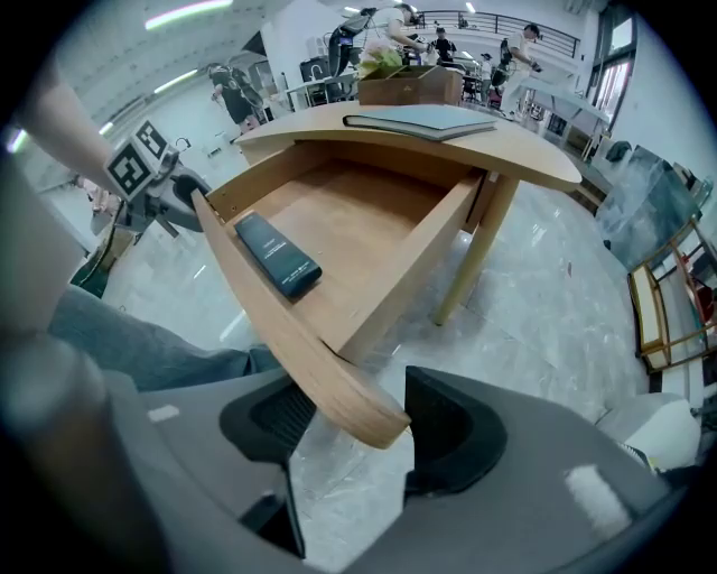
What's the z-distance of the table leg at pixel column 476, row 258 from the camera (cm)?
around 27.2 centimeters

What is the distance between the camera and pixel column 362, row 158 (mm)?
around 294 millimeters

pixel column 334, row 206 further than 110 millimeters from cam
yes

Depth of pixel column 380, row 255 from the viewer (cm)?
around 15.0 centimeters

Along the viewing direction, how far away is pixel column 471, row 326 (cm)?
around 45.6 centimeters

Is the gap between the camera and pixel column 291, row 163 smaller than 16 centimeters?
no

